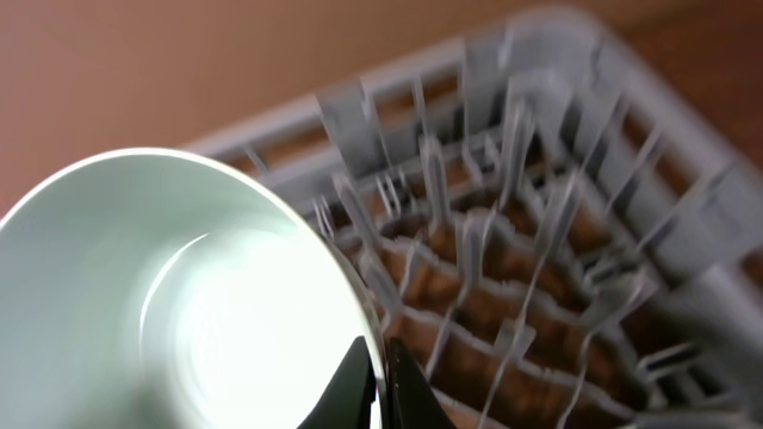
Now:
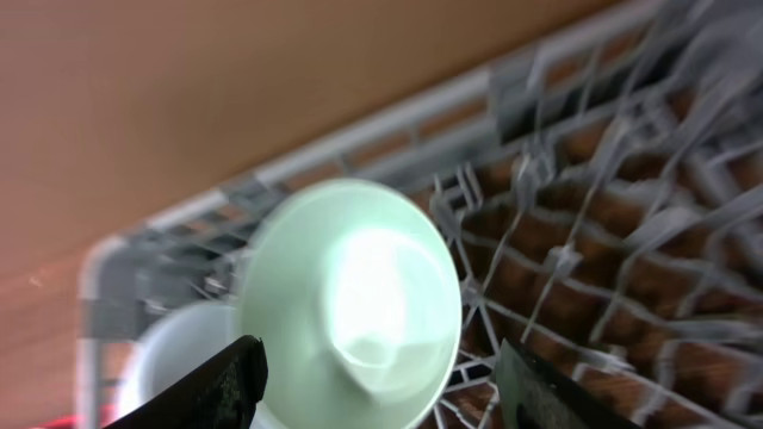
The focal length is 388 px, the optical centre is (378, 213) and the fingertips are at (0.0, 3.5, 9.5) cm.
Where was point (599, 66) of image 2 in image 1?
[426, 104]
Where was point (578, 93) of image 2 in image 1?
[420, 129]
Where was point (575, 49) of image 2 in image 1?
[393, 84]
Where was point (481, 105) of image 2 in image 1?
[319, 133]
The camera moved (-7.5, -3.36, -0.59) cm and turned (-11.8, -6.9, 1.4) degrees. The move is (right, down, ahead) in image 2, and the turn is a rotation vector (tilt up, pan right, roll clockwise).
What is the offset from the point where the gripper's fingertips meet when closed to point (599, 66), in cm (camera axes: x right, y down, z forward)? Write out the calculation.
In image 1: (426, 104)
Lens distortion: small
Corrected for the turn = (426, 104) rotated by (11.8, 6.9, -1.4) degrees = (477, 5)
Shift in x = 477 − 599 = -122 px
Pixels from centre = 477 − 378 = 99 px
Depth = (focal length × move right − pixels from centre × move ahead) / shift = (388 × (-7.5) − 99 × (-0.59)) / (-122) = (-2910 − (-58.41)) / (-122) = -2851.59 / (-122) = 23.4 cm
Right of the camera ≈ 13.5 cm
Down from the camera ≈ -9.0 cm
From the fingertips = (right, down, depth) − fingertips = (13.5, -9.0, 23.4) − (0.0, 3.5, 9.5) = (13.5, -12.5, 13.9) cm
Is that point where the fingertips would close? no
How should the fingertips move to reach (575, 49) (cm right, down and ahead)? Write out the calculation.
In image 1: (393, 84)
Lens distortion: small
Corrected for the turn = (393, 84) rotated by (11.8, 6.9, -1.4) degrees = (440, -16)
Shift in x = 440 − 575 = -135 px
Pixels from centre = 440 − 378 = 62 px
Depth = (focal length × move right − pixels from centre × move ahead) / shift = (388 × (-7.5) − 62 × (-0.59)) / (-135) = (-2910 − (-36.58)) / (-135) = -2873.42 / (-135) = 21.3 cm
Right of the camera = (x − centre x) × depth / focal length = (575 − 378) × 21.3 / 388 = 10.8 cm
Down from the camera = (y − centre y) × depth / focal length = (49 − 213) × 21.3 / 388 = -9.0 cm
From the fingertips = (right, down, depth) − fingertips = (10.8, -9.0, 21.3) − (0.0, 3.5, 9.5) = (10.8, -12.5, 11.8) cm
Is that point where the fingertips would close? no
